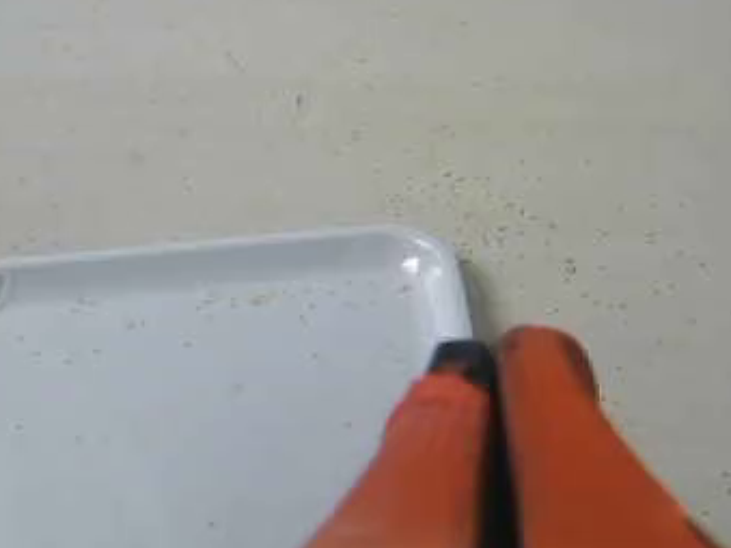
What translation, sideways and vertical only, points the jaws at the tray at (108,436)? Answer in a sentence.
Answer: Translate 12.3 cm left and 14.3 cm down.
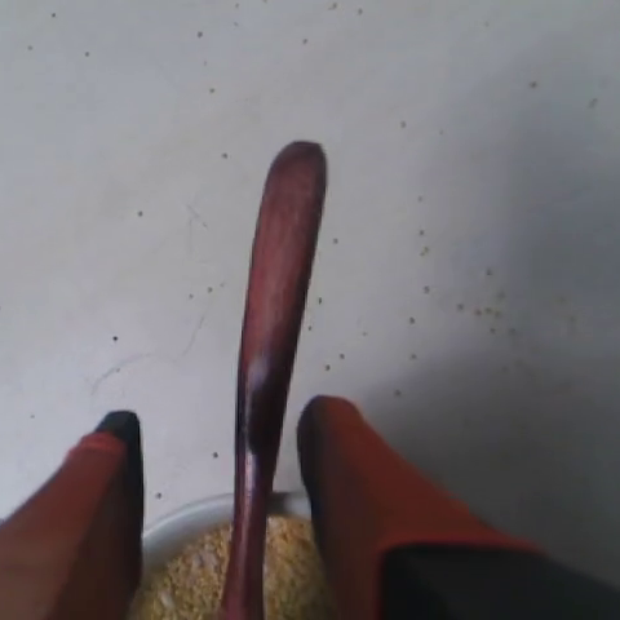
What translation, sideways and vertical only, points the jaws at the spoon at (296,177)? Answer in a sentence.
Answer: Translate 1.6 cm right and 4.7 cm up.
